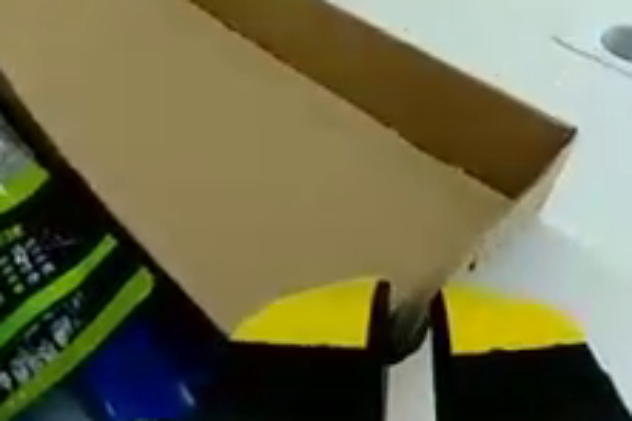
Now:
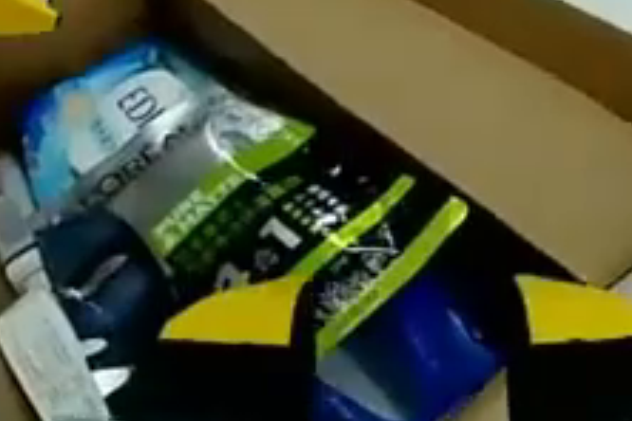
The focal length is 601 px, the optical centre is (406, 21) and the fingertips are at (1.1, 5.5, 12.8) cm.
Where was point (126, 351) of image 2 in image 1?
out of view
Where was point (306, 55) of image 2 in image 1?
[50, 92]
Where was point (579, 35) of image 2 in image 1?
[379, 61]
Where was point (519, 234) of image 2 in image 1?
[198, 304]
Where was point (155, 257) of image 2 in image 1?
out of view
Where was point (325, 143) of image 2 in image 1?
[51, 194]
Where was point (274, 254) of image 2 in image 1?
out of view
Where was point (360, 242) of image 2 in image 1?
[54, 308]
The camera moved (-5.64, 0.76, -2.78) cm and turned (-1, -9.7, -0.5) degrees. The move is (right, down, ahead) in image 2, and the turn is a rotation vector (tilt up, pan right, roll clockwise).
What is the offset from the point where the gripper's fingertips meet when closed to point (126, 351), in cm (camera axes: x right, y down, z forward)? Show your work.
Same point in image 1: out of view, so can't triangulate
Depth by eye ≈ 14.9 cm
Right of the camera ≈ -8.5 cm
Down from the camera ≈ 10.1 cm
From the fingertips = (right, down, depth) - fingertips = (-8.5, 10.1, 14.9) - (1.1, 5.5, 12.8) = (-9.6, 4.6, 2.1) cm
Between the fingers? no
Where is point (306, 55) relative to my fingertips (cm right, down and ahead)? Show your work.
Same point in image 1: (50, 92)
Lens distortion: too large to triangulate
Depth by eye ≈ 23.9 cm
Right of the camera = (x - centre x) * depth / focal length = (306 - 406) * 23.9 / 601 = -4.0 cm
Down from the camera = (y - centre y) * depth / focal length = (55 - 21) * 23.9 / 601 = 1.4 cm
From the fingertips = (right, down, depth) - fingertips = (-4.0, 1.4, 23.9) - (1.1, 5.5, 12.8) = (-5.1, -4.1, 11.1) cm
Between the fingers? no
